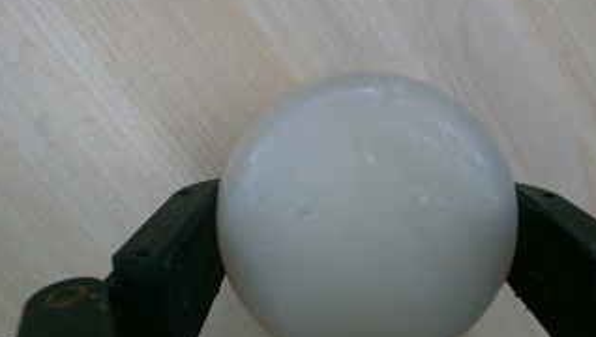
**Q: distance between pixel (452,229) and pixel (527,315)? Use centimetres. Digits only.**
9

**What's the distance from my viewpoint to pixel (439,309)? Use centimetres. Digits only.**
8

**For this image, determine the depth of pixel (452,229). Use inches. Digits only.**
3

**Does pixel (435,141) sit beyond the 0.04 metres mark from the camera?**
yep

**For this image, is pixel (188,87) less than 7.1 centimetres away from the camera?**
nope

